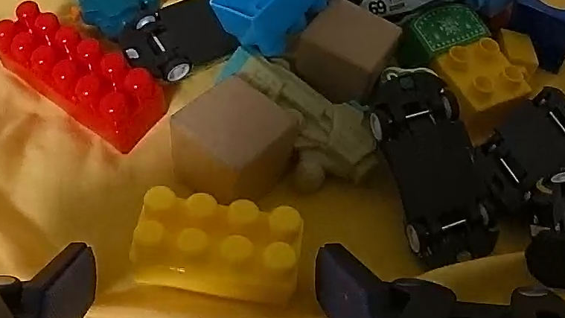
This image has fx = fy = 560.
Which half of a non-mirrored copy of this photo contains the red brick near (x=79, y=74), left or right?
left
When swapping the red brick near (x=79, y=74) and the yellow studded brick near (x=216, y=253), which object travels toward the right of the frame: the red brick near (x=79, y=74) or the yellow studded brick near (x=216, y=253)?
the red brick
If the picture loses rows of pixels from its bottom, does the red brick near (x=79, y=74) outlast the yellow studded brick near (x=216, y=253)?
yes
